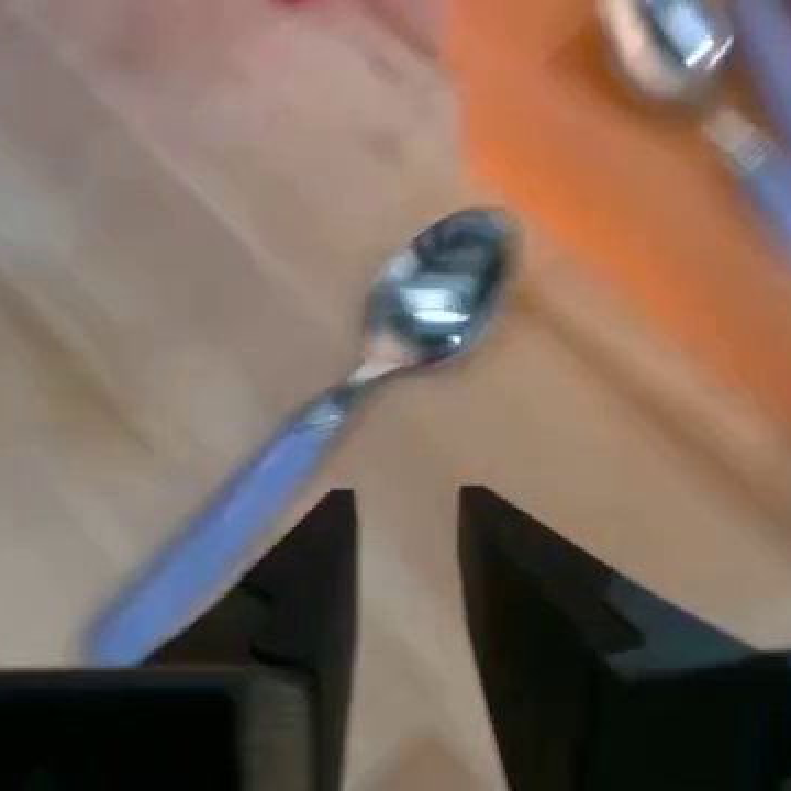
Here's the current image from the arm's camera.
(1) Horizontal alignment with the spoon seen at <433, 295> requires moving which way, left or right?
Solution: right
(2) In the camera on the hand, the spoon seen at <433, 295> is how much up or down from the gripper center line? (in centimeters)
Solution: 0.8 up
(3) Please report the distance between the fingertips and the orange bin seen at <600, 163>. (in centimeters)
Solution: 16.2
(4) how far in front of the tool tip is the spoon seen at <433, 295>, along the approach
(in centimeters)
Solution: 11.8
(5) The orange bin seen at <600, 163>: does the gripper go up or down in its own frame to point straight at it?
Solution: up
